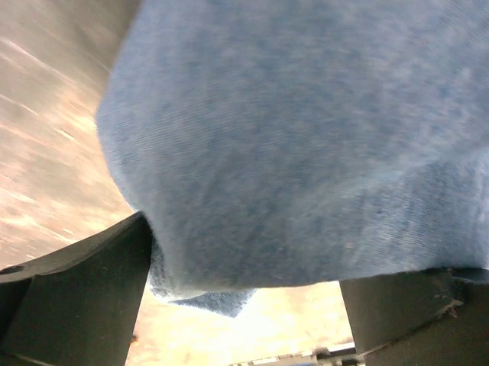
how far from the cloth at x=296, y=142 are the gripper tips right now 2.8 inches
